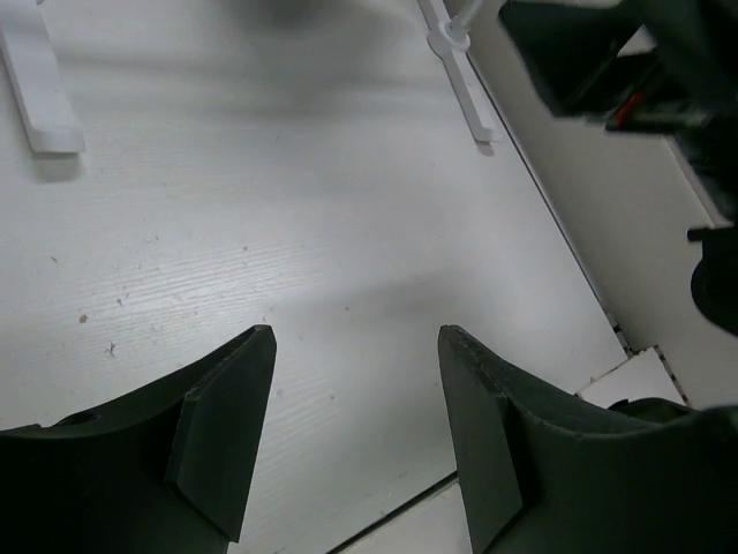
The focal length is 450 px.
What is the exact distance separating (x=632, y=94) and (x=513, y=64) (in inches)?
19.28

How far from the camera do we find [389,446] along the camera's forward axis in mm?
364

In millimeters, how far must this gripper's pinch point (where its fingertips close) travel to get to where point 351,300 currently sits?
254

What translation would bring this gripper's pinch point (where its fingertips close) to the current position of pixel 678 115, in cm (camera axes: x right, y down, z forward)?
(17.3, -10.8, 9.4)

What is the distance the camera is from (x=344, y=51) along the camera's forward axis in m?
0.54

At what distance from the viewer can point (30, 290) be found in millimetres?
287

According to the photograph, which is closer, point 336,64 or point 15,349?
point 15,349

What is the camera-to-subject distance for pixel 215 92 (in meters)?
0.42

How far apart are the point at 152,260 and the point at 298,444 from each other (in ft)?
0.57

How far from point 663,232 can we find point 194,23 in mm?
598

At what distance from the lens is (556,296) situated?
55.0 cm

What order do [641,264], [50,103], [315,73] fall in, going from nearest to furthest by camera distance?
[50,103]
[315,73]
[641,264]

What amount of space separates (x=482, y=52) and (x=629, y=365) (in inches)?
20.44

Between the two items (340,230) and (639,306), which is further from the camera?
(639,306)

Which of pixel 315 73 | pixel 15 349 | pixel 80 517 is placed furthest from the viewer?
pixel 315 73

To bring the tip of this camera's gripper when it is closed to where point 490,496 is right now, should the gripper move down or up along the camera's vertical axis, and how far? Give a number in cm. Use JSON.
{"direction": "down", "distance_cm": 2.5}

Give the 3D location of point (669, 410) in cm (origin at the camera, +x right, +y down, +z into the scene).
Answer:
(21.3, 9.1, 32.0)

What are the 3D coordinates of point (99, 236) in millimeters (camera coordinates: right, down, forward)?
(-196, -34, 321)

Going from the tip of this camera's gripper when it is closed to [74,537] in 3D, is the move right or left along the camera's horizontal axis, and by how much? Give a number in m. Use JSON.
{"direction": "left", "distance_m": 0.031}

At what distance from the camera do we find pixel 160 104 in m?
0.39

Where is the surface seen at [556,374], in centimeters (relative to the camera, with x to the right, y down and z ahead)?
(20.2, 10.0, 49.3)

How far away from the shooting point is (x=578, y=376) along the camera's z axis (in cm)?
51.0

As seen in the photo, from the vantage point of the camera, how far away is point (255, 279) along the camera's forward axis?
36.7 cm

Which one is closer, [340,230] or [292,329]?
[292,329]

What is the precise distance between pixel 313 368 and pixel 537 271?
0.33 meters

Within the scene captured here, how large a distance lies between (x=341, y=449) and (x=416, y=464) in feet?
0.22

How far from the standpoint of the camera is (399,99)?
0.56 metres
